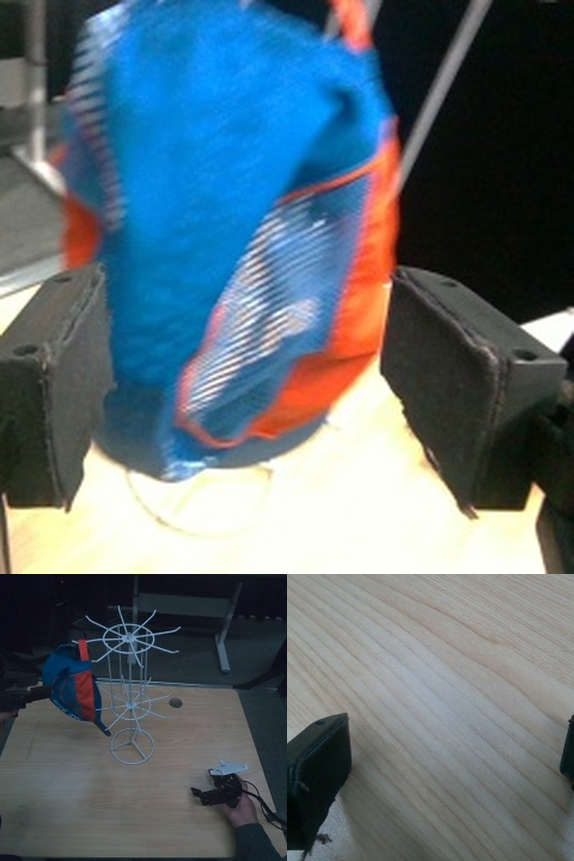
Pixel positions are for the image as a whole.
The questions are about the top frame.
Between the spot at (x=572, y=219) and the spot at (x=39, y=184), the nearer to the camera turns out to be the spot at (x=572, y=219).
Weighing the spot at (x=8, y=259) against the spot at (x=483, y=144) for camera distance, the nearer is the spot at (x=483, y=144).
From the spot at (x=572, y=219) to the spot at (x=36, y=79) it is 1.60 m.
